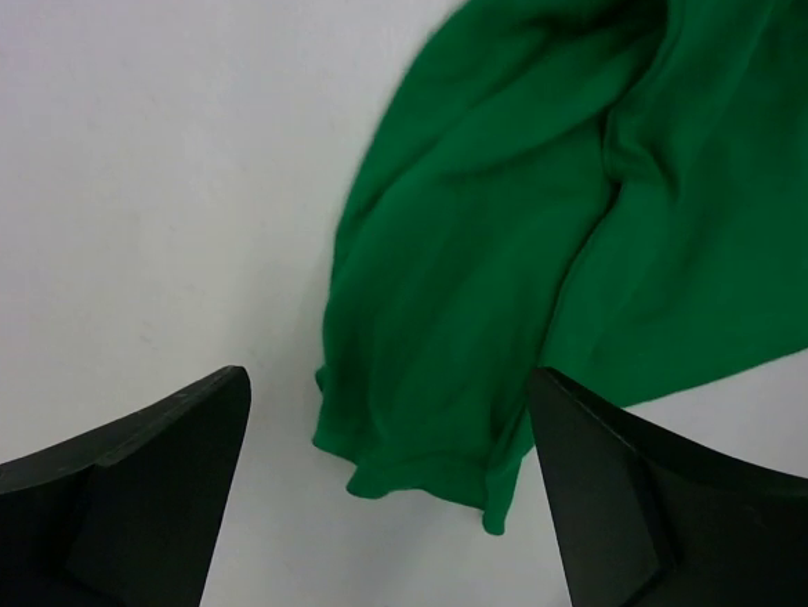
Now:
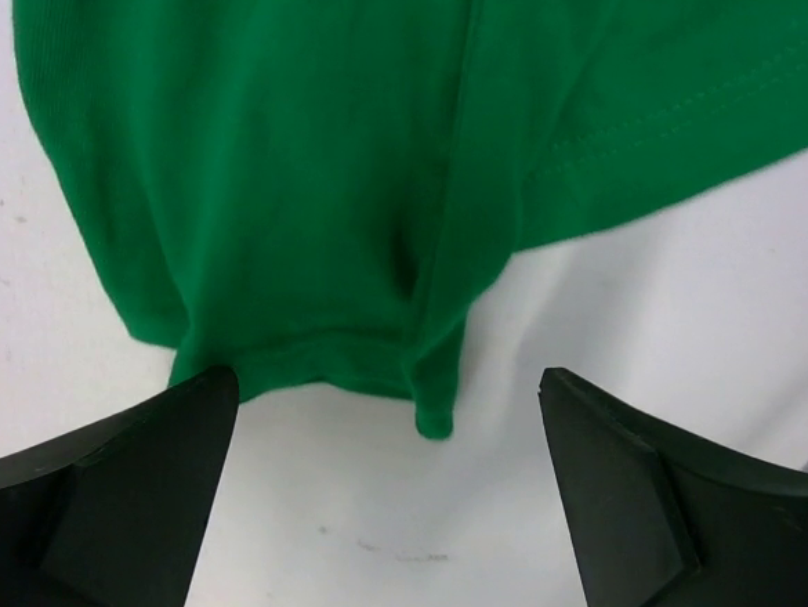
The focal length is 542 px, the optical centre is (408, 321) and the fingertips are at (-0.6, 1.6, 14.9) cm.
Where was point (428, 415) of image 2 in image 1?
[492, 516]
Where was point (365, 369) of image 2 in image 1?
[453, 482]
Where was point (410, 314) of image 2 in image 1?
[497, 449]
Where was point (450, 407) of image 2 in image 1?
[507, 519]
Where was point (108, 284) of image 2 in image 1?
[322, 412]
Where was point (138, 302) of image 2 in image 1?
[335, 423]
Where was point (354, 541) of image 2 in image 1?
out of view
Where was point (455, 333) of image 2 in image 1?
[517, 467]
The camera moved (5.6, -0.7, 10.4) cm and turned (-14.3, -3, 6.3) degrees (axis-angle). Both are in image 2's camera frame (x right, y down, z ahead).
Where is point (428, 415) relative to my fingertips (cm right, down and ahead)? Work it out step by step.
Same point in image 1: (492, 516)
Lens distortion: small
With the camera's turn undone = (492, 516) rotated by (14.3, 3, -6.3) degrees = (529, 363)
Shift in x = 529 - 428 = 101 px
Pixels from centre = 529 - 408 = 121 px
Depth = (focal length * move right - pixels from centre * move ahead) / shift = (542 * 5.6 - 121 * 10.4) / 101 = (3035.2 - 1258.4) / 101 = 1776.8 / 101 = 17.6 cm
Right of the camera = (x - centre x) * depth / focal length = (428 - 408) * 17.6 / 542 = 0.6 cm
Down from the camera = (y - centre y) * depth / focal length = (415 - 321) * 17.6 / 542 = 3.1 cm
From the fingertips = (right, down, depth) - fingertips = (0.6, 3.1, 17.6) - (-0.6, 1.6, 14.9) = (1.2, 1.5, 2.7) cm
Between the fingers? no
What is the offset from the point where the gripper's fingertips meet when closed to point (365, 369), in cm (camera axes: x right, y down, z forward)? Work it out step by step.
Same point in image 1: (453, 482)
Lens distortion: small
With the camera's turn undone = (453, 482) rotated by (14.3, 3, -6.3) degrees = (489, 336)
Shift in x = 489 - 365 = 124 px
Pixels from centre = 489 - 408 = 81 px
Depth = (focal length * move right - pixels from centre * move ahead) / shift = (542 * 5.6 - 81 * 10.4) / 124 = (3035.2 - 842.4) / 124 = 2192.8 / 124 = 17.7 cm
Right of the camera = (x - centre x) * depth / focal length = (365 - 408) * 17.7 / 542 = -1.4 cm
Down from the camera = (y - centre y) * depth / focal length = (369 - 321) * 17.7 / 542 = 1.6 cm
From the fingertips = (right, down, depth) - fingertips = (-1.4, 1.6, 17.7) - (-0.6, 1.6, 14.9) = (-0.8, 0.0, 2.8) cm
Between the fingers? no
